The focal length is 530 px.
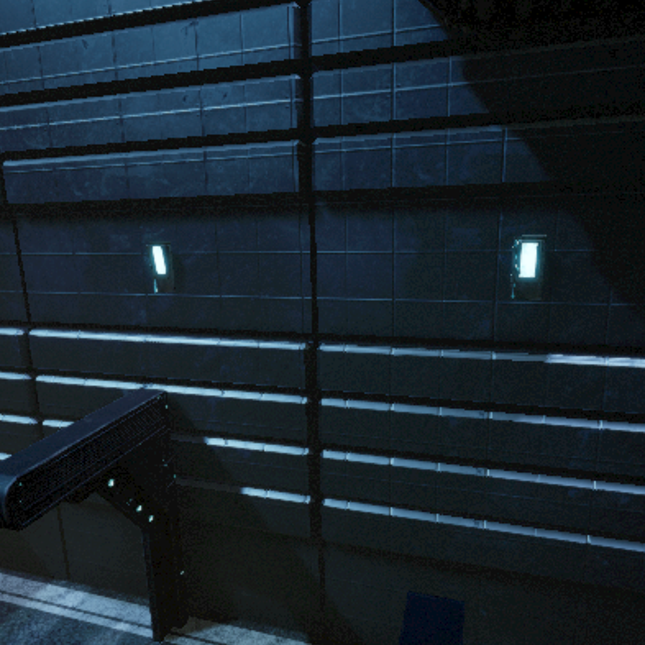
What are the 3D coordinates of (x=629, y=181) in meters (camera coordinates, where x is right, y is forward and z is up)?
(3.96, 6.96, 1.81)

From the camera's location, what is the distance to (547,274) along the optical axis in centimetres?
760

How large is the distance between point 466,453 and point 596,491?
6.20 feet

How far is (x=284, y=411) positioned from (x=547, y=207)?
5.13 meters

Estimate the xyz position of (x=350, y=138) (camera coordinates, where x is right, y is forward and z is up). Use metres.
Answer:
(0.40, 7.81, 2.69)

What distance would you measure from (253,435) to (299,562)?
267 cm

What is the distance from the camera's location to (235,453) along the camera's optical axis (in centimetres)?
943

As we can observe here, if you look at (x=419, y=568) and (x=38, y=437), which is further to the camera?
(x=38, y=437)

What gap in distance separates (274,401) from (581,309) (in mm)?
4964

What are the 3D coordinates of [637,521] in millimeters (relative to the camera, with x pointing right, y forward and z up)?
(4594, 7728, -2915)

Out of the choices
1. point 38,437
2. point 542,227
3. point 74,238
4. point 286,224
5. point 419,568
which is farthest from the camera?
point 38,437

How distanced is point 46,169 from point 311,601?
9.34 m

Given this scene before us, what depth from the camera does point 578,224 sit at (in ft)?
24.2

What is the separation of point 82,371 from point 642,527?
981 cm

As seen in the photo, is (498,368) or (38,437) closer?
(498,368)

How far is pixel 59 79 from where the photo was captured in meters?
8.88

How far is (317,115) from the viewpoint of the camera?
308 inches

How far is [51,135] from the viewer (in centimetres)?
915

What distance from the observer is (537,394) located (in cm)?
776

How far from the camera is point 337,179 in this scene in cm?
794

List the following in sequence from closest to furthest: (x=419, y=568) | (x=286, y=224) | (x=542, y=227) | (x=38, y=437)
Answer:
(x=542, y=227) → (x=286, y=224) → (x=419, y=568) → (x=38, y=437)

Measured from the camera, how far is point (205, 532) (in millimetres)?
10247
